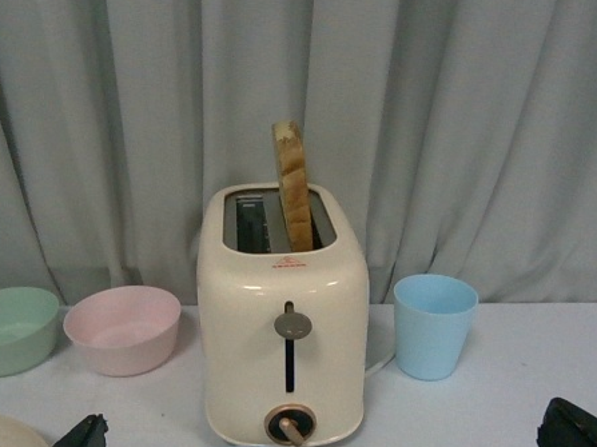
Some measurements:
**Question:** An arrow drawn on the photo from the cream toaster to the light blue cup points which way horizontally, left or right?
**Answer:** Right.

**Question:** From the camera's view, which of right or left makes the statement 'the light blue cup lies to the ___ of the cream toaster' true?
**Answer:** Right.

